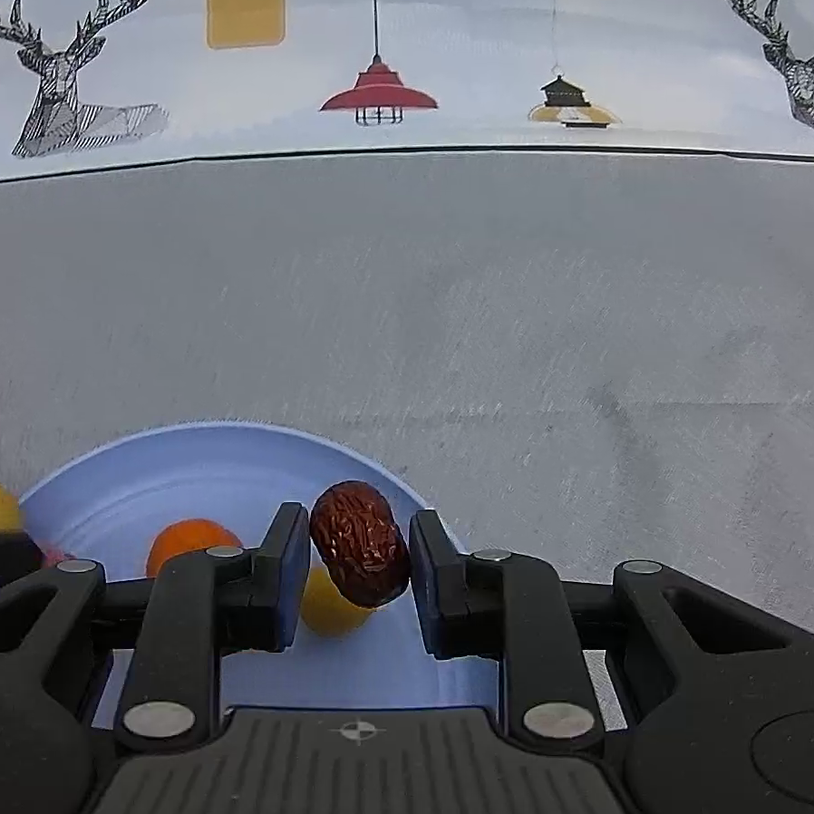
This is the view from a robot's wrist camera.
Between the light blue plate at x=233, y=474 and the wrinkled dried date at x=359, y=543, the one that comes first in depth is the wrinkled dried date.
The breadth of the wrinkled dried date at x=359, y=543 is about 0.6 in.
